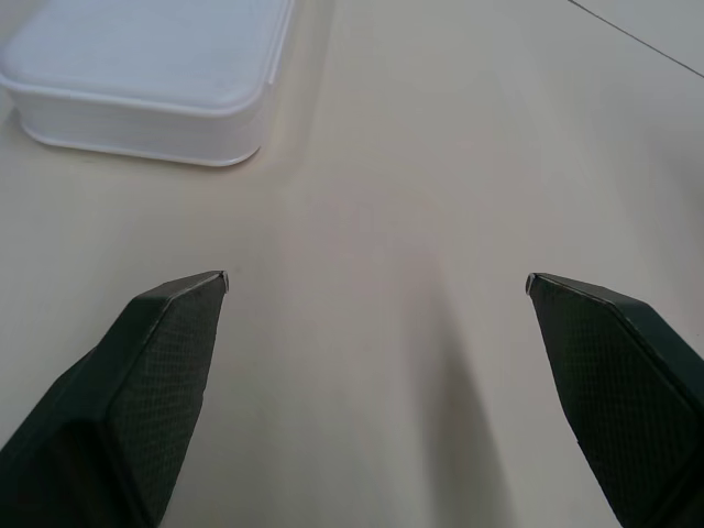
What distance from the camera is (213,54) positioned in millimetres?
140

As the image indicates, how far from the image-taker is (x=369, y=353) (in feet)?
0.401

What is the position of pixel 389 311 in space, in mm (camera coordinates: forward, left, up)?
(130, -13, -14)

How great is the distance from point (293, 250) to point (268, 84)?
5.6cm

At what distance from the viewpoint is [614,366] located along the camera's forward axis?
69 mm

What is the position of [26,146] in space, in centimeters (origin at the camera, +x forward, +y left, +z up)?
(14.5, 10.8, 4.0)

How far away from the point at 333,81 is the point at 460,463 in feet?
0.521

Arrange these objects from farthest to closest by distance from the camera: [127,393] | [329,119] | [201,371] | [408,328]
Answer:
1. [329,119]
2. [408,328]
3. [201,371]
4. [127,393]

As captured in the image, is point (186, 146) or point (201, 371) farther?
point (186, 146)

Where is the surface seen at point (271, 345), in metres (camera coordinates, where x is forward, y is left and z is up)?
(0.118, 0.020, -0.022)

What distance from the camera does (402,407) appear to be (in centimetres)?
11.5

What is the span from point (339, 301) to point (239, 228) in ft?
0.135

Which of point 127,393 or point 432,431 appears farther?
point 432,431

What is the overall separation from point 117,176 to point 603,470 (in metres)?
0.154

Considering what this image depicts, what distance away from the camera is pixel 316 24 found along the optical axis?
0.707 ft

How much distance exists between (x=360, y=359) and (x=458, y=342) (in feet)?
0.098

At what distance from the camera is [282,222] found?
144 mm

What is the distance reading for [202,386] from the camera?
0.086m

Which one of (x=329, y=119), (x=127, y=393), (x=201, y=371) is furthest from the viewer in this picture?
(x=329, y=119)

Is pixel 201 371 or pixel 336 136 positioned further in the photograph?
pixel 336 136

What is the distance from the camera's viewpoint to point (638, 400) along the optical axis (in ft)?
0.208

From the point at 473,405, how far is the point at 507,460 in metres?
0.016

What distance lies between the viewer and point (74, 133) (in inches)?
5.47
